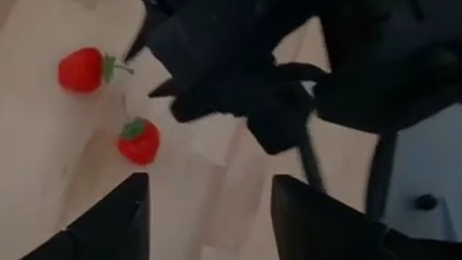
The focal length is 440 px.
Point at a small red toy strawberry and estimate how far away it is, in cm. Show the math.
Position in the image: (138, 137)
Opposite edges: (130, 160), (149, 121)
Apparent size = √((149 − 130)² + (160 − 121)²) = 43 px
Physical size ≈ 3.9 cm
Depth = focal length × physical size ÷ apparent size = 440 × 3.9 ÷ 43 = 39.9 cm
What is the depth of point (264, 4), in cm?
24.3
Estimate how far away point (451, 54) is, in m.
0.17
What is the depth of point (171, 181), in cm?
42.8
